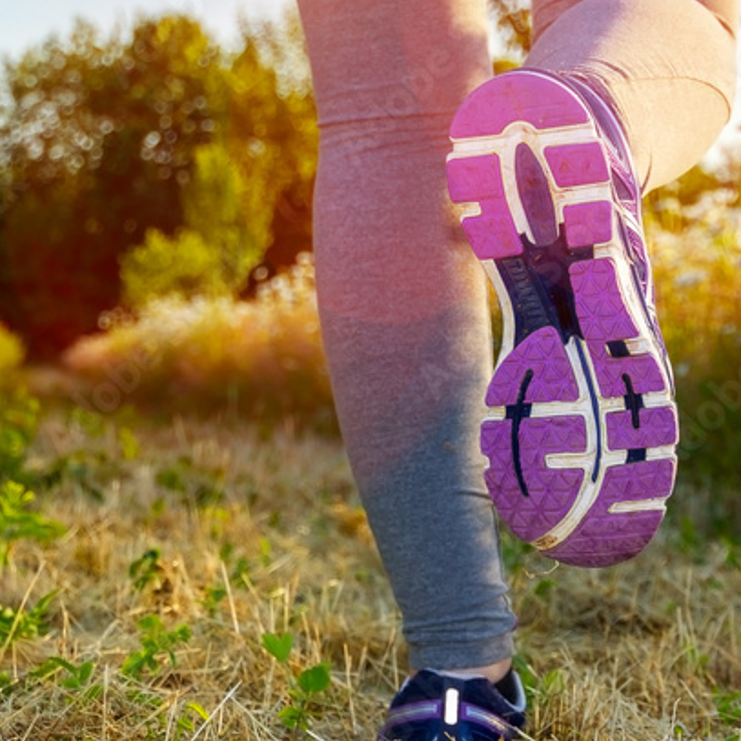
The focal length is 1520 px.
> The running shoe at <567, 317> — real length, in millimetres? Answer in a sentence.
Based on the photo, the length of the running shoe at <567, 317> is estimated at 246 millimetres.
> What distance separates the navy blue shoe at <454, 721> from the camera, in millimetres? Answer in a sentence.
The navy blue shoe at <454, 721> is at a depth of 926 millimetres.
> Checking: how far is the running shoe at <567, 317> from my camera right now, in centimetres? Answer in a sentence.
The depth of the running shoe at <567, 317> is 76.8 centimetres.
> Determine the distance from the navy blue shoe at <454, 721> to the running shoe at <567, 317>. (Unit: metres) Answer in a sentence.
A string stretched from the navy blue shoe at <454, 721> to the running shoe at <567, 317> would measure 0.293 metres.
